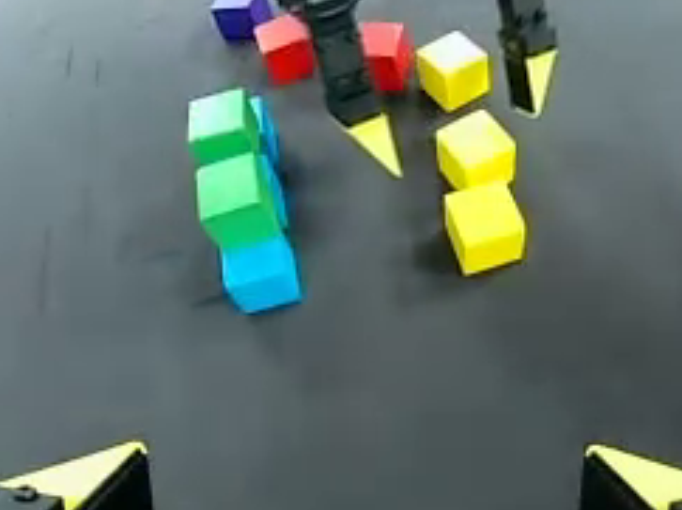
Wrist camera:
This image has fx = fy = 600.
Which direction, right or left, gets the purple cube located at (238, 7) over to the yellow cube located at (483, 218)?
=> Right
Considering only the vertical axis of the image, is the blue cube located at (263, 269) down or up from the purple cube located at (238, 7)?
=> Down
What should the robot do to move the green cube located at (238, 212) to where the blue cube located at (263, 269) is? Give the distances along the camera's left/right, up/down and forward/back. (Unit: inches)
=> 0.4 inches to the right, 1.0 inches down, 0.6 inches forward
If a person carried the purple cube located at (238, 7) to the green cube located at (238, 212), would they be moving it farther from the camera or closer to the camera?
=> Closer
